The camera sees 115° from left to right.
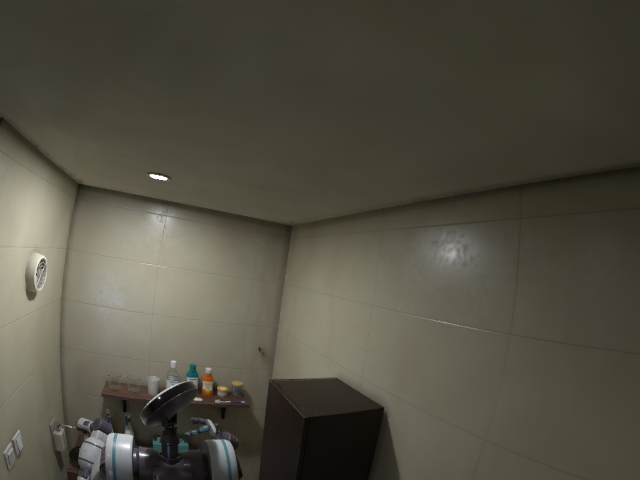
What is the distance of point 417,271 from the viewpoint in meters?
1.038

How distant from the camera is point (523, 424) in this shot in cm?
57.6

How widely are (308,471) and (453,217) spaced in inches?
38.09

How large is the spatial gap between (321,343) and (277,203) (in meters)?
0.712

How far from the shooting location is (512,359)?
661 mm

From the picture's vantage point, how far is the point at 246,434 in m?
1.912

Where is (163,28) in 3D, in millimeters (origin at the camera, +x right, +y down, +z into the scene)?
(-216, -292, 336)

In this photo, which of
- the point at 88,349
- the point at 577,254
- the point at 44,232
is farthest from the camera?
the point at 88,349

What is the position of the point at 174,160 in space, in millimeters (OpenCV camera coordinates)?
(-480, -262, 957)

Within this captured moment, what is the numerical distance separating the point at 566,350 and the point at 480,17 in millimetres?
680

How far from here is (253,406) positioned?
1951mm

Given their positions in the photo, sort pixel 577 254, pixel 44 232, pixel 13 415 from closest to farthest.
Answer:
pixel 577 254
pixel 13 415
pixel 44 232

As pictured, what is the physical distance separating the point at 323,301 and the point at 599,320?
49.04 inches

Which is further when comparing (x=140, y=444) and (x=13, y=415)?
(x=140, y=444)

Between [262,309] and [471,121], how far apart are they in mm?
1780

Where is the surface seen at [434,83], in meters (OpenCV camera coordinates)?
(0.169, -0.231, 0.412)

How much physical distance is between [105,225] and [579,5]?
2075mm

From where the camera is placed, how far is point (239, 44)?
37.9cm

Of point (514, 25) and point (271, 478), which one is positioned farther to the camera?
point (271, 478)

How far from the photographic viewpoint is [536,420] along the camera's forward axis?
55.0 cm

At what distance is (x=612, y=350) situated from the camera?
0.437m

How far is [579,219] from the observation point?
22.21 inches
